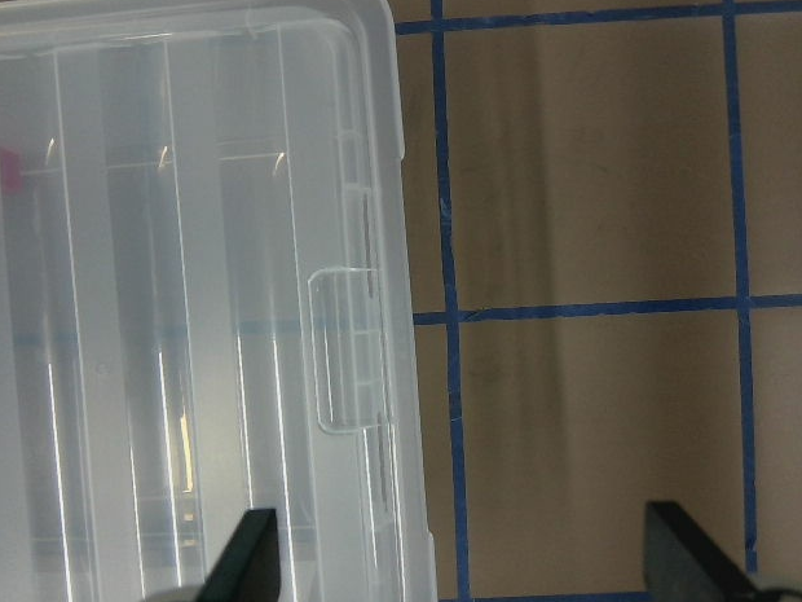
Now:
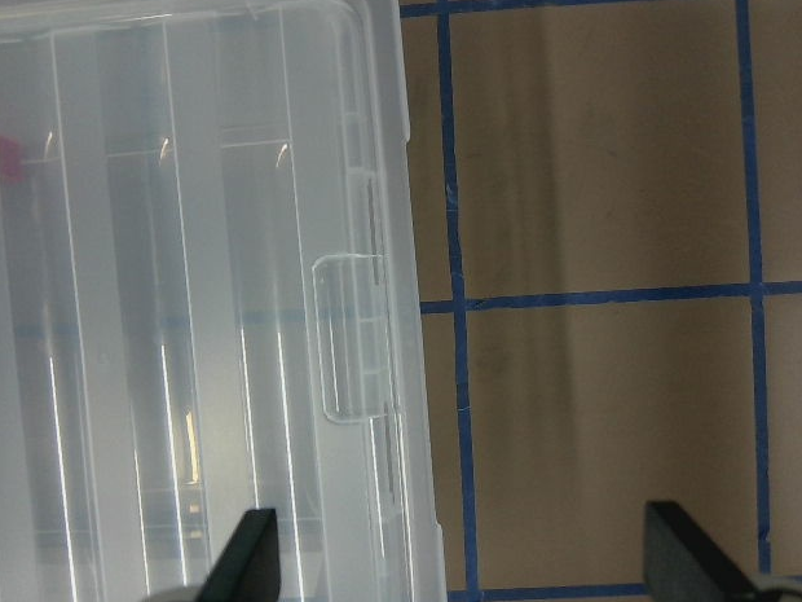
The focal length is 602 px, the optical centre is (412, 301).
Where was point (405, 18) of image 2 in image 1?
[401, 36]
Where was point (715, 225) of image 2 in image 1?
[703, 240]
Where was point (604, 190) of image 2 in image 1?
[595, 205]
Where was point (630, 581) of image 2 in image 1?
[621, 590]
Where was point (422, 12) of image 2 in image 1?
[417, 29]
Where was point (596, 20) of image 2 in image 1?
[587, 39]
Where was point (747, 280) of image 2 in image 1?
[733, 293]
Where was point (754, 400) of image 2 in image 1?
[741, 412]
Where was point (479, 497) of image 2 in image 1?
[471, 507]
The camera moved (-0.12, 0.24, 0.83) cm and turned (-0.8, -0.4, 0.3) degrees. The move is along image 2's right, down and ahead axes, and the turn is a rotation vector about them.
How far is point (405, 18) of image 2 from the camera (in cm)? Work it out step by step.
In image 1: (401, 36)
Lens distortion: small
Without the rotation = (401, 36) rotated by (0.8, 0.4, -0.3) degrees = (404, 26)
Disparity in y = 26 - 18 = 8 px, too small to triangulate
Depth by eye: about 47.7 cm
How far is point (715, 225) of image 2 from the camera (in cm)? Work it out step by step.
In image 1: (703, 240)
Lens distortion: small
Without the rotation = (703, 240) rotated by (0.8, 0.4, -0.3) degrees = (708, 230)
Disparity in x = 708 - 715 = -7 px, too small to triangulate
Depth by eye: about 47.3 cm
